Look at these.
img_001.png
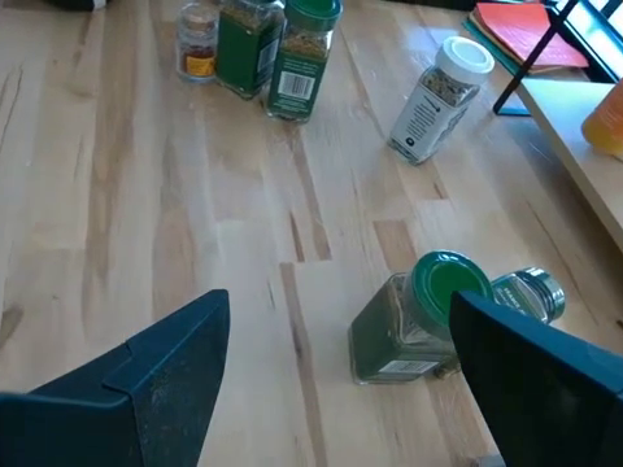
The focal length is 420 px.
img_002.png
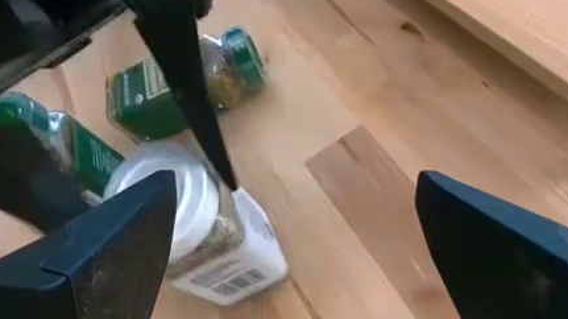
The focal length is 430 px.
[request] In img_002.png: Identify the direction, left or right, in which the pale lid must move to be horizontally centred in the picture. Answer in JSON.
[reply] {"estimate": "right"}
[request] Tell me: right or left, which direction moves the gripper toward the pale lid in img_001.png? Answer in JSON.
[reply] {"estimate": "right"}
